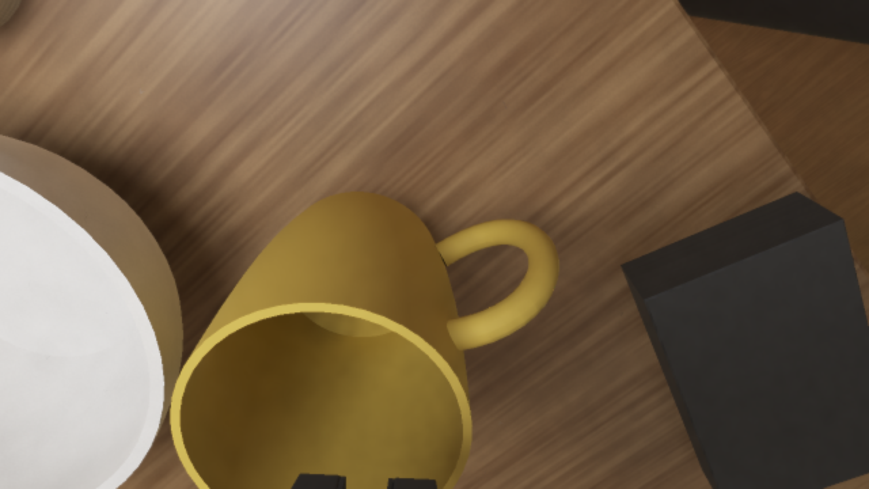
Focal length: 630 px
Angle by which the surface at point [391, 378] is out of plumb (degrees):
5
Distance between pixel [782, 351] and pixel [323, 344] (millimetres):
196
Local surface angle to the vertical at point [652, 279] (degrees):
0
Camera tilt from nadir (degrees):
23
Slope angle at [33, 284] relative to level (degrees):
0
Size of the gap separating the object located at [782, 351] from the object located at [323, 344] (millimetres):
56
